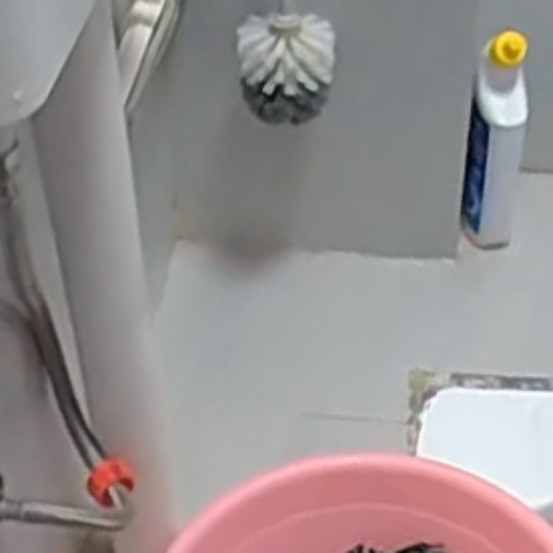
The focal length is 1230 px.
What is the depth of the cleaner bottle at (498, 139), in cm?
119.6
